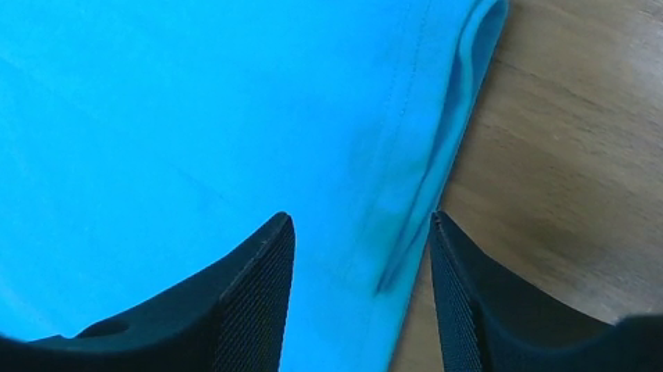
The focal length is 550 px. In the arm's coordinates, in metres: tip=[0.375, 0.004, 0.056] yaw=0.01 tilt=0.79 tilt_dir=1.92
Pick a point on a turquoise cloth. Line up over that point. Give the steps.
Turquoise cloth: at (181, 56)
Going straight down, the gripper lands at: (399, 196)
Gap right in the picture ~ -0.086 m
Gap up in the picture ~ 0.049 m
Picture right, in the arm's axes = (cos(yaw), sin(yaw)) = (cos(0.01), sin(0.01)) = (1.000, 0.010)
Picture up, in the arm's axes = (-sin(yaw), cos(yaw)) = (-0.010, 1.000)
Move = gap right * picture right + gap up * picture up = -0.086 * (1.000, 0.010) + 0.049 * (-0.010, 1.000) = (-0.086, 0.048) m
New position = tip + move = (0.375, 0.004) + (-0.086, 0.048) = (0.289, 0.052) m
Length of the move = sqrt((-0.086)**2 + 0.048**2) = 0.098 m
Lined up before moving (within 0.02 m)? 0.098 >= 0.02, so no
